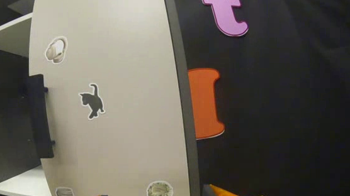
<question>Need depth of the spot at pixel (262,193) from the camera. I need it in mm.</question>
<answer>806 mm.</answer>
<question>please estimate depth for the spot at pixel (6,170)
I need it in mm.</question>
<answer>412 mm.</answer>
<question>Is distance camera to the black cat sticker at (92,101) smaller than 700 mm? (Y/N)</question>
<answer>Y.</answer>
